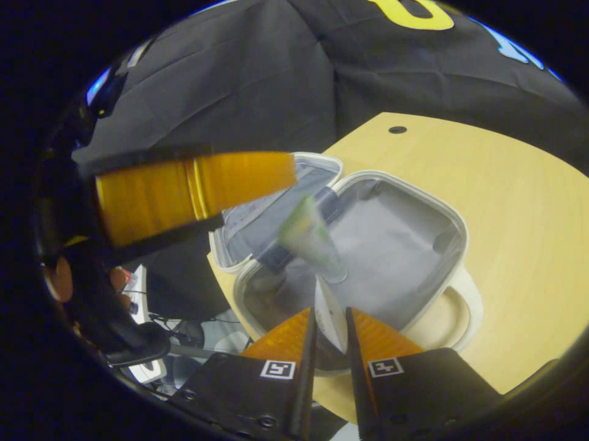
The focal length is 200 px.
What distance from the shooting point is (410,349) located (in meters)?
0.065

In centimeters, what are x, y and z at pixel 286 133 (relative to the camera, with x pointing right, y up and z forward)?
(-5.9, 53.8, 97.7)

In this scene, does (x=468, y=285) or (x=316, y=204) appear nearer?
(x=468, y=285)

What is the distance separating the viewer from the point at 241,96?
78.8 cm

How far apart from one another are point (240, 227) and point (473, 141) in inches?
21.65

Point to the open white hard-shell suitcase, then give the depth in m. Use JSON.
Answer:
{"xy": [454, 223], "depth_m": 0.171}

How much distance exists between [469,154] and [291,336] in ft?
1.476

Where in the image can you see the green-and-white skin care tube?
(307, 236)

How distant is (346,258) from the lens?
0.877 feet

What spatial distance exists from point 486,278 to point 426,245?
105mm

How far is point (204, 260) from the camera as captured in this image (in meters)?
1.029

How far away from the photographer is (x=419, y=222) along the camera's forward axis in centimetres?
23.1

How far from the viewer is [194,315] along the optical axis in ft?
3.716

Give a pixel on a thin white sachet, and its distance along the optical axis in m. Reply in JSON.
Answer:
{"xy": [327, 309], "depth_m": 0.119}

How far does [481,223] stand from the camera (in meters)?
0.183

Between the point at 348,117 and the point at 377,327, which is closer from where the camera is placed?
the point at 377,327

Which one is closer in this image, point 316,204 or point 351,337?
point 351,337

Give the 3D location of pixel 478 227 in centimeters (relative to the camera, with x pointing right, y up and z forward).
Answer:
(25.3, -0.9, 18.4)

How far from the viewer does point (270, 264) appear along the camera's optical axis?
0.864 feet

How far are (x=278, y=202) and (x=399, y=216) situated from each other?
0.218 metres
